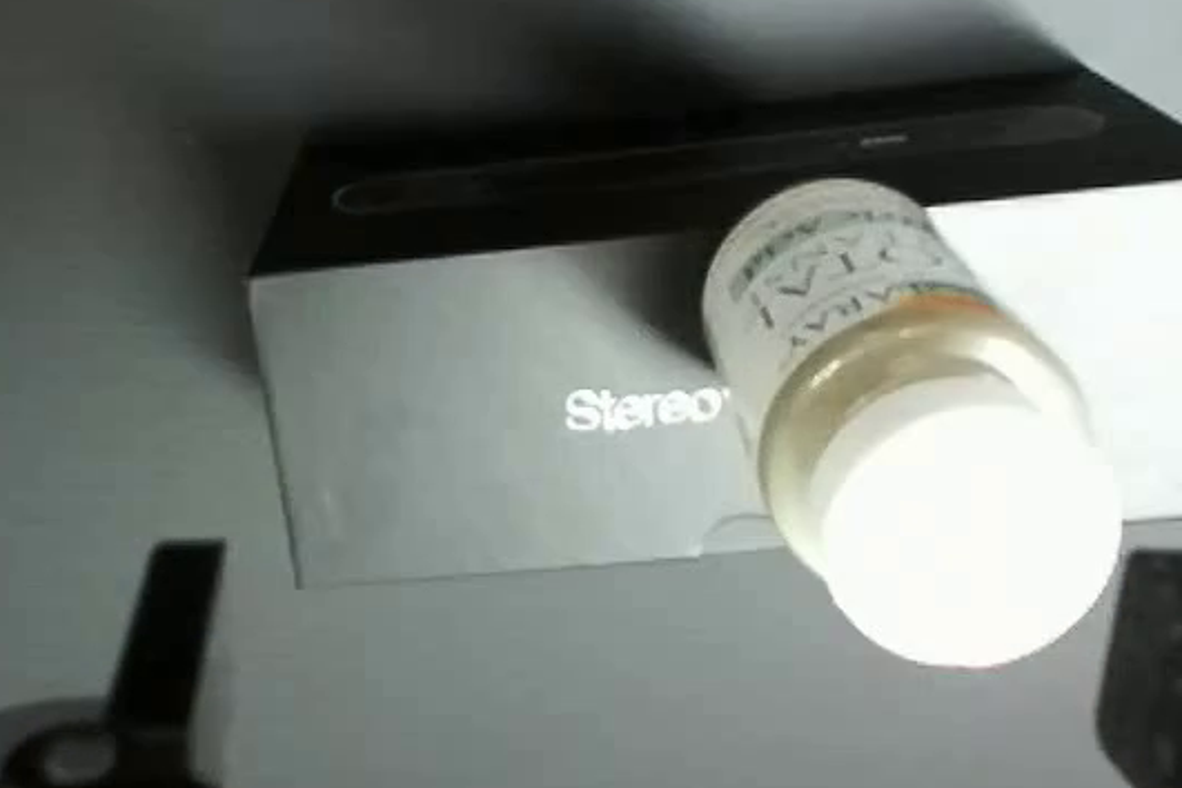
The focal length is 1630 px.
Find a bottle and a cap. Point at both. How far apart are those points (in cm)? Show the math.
Bottle: at (913, 408), depth ≈ 22.8 cm
Cap: at (962, 486), depth ≈ 22.5 cm
Offset across the image ≈ 1.2 cm
Depth offset = 22.8 - 22.5 = 0.3 cm
Distance = √(offset across the image² + depth offset²) = √(1.2² + 0.3²) = 1.2 cm
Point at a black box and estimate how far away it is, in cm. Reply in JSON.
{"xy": [499, 408], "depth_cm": 34.3}
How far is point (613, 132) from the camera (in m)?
0.409
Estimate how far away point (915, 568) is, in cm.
22.9
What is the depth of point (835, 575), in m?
0.233
